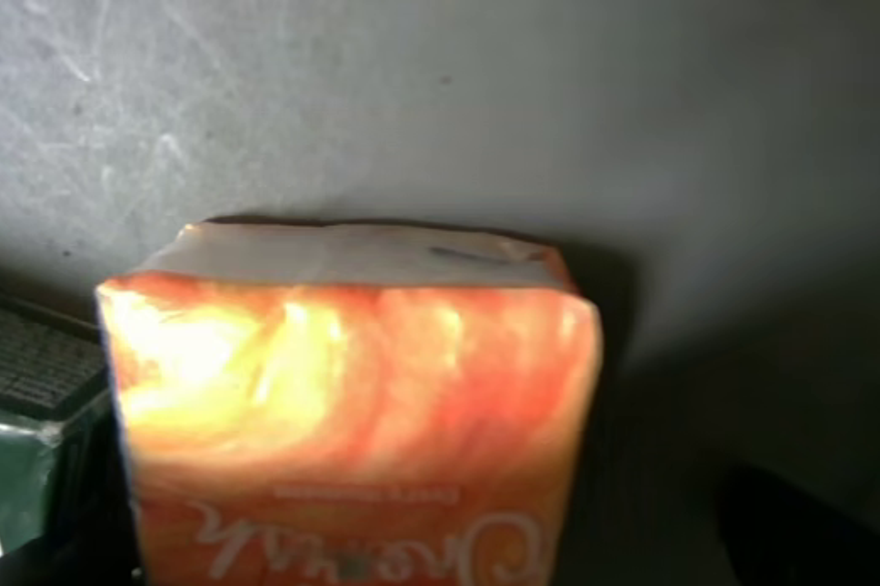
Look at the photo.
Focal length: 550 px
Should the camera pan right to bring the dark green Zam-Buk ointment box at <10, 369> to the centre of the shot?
no
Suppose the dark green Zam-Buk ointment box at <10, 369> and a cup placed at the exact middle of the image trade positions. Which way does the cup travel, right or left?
left
